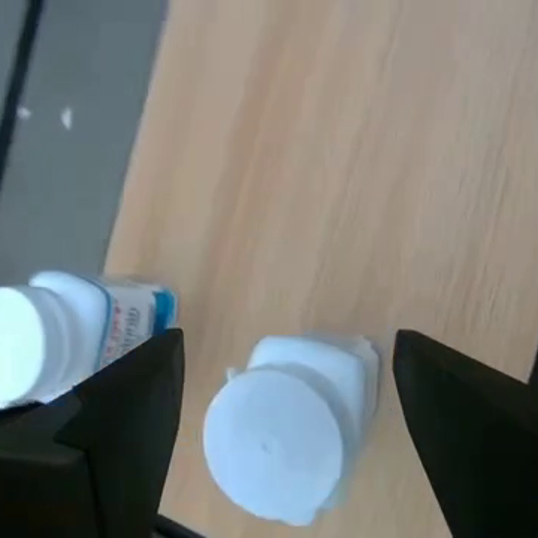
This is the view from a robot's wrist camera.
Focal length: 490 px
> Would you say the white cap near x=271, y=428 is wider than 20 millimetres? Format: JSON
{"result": true}
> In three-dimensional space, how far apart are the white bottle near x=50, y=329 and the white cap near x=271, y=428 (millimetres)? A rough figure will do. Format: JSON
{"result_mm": 82}
